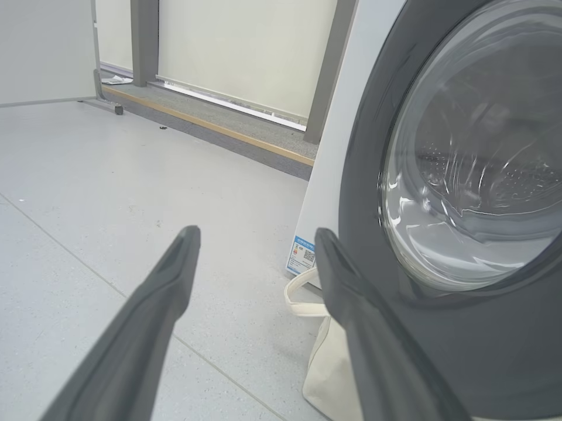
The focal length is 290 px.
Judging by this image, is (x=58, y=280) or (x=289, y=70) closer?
(x=58, y=280)

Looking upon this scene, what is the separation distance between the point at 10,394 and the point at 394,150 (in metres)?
0.704

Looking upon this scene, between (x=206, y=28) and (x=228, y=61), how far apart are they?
20.5 centimetres

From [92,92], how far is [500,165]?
171.1 cm

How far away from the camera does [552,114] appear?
39.9cm

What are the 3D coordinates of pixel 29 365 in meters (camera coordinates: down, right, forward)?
(0.259, -0.417, 0.439)

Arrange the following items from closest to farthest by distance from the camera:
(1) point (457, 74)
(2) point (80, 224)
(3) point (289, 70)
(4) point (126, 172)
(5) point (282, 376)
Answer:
(1) point (457, 74) → (5) point (282, 376) → (2) point (80, 224) → (4) point (126, 172) → (3) point (289, 70)

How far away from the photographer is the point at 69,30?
3.888ft

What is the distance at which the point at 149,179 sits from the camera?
37.83 inches

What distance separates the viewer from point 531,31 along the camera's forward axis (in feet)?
1.188

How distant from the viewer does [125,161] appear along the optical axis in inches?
40.53

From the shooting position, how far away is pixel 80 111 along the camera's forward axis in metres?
1.337

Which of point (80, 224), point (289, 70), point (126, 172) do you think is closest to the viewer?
point (80, 224)

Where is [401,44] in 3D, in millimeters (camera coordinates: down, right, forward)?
(-242, 176, 415)

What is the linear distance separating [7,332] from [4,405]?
0.450 feet

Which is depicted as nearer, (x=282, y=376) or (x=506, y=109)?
(x=506, y=109)

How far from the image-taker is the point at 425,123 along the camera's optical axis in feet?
1.527

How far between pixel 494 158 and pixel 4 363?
2.815 feet

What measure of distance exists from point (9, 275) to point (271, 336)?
56.8 centimetres

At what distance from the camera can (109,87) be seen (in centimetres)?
145.6

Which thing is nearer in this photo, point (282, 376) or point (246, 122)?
point (282, 376)

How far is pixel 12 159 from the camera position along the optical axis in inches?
35.28

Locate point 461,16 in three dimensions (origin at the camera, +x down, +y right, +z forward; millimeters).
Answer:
(-262, 243, 381)
